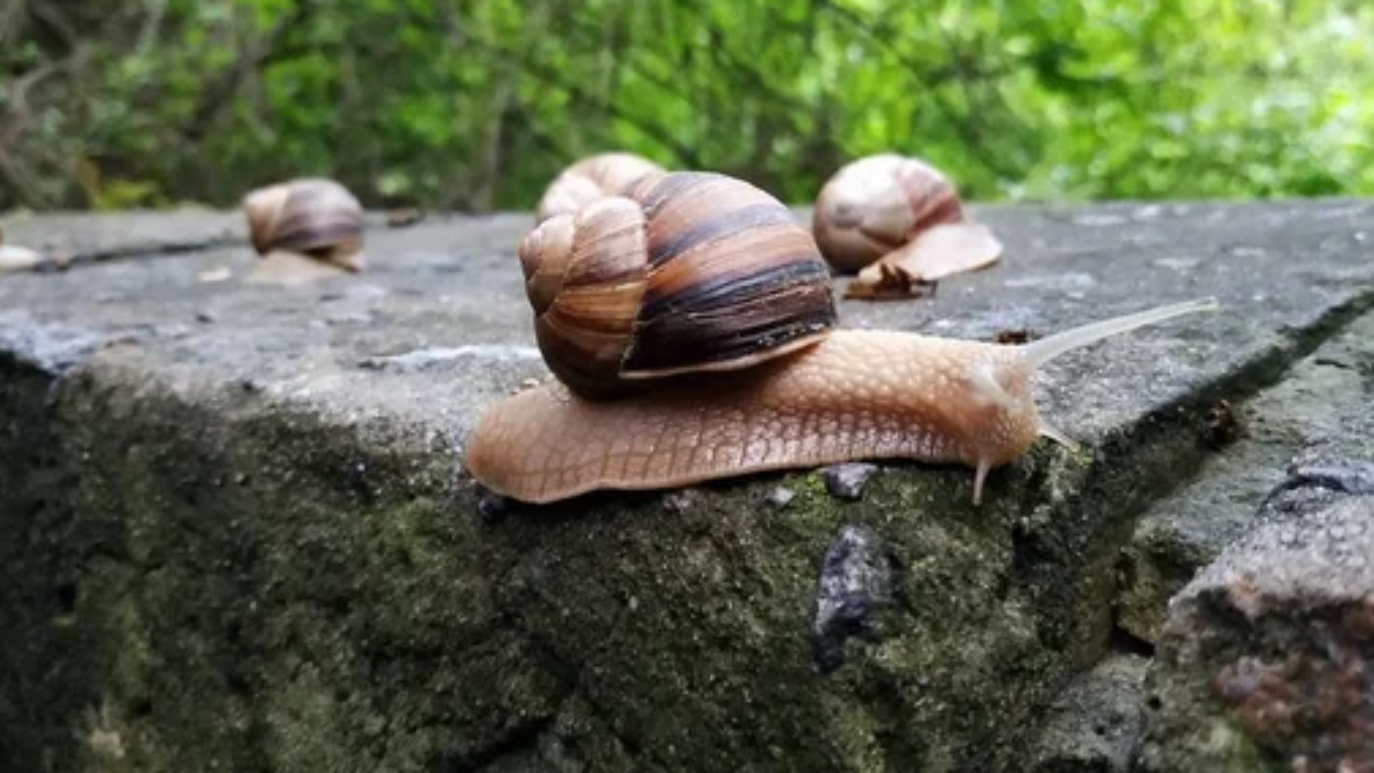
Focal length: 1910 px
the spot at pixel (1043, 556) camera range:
218 mm
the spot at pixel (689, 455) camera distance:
230 mm
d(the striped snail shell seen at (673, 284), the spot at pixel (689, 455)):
24 mm
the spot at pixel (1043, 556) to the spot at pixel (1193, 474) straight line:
29 mm
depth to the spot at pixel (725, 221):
247 mm
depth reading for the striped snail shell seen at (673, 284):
242 mm
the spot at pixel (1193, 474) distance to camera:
236 mm
